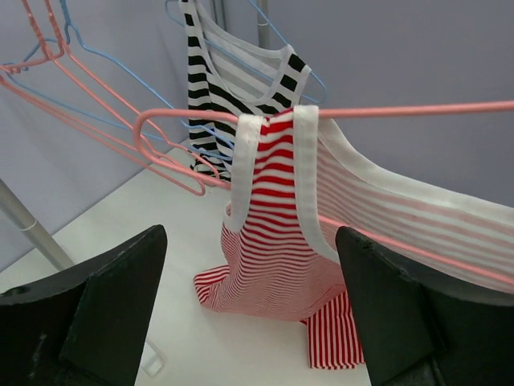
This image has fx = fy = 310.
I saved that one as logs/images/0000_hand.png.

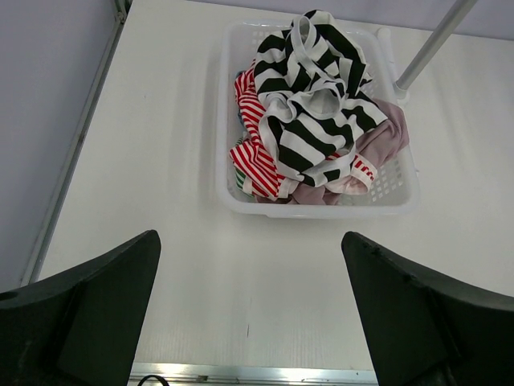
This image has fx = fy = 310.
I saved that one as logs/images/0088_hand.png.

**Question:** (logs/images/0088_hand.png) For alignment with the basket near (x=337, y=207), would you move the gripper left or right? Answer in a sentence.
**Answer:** The answer is right.

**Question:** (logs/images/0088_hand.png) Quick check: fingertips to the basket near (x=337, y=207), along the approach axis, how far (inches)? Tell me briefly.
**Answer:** About 6.2 in.

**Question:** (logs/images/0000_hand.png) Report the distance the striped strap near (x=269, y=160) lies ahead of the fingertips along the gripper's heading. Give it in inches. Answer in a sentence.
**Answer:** It's 1.4 in.

